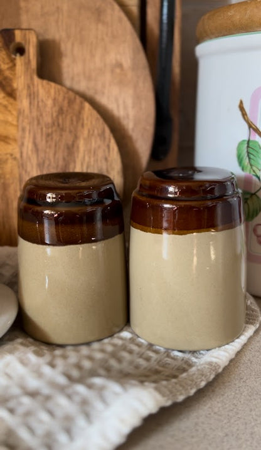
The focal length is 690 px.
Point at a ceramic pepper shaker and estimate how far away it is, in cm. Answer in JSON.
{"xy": [187, 259], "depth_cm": 34.5}
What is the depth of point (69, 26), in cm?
43.9
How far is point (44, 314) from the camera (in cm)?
36.1
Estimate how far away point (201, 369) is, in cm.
34.1
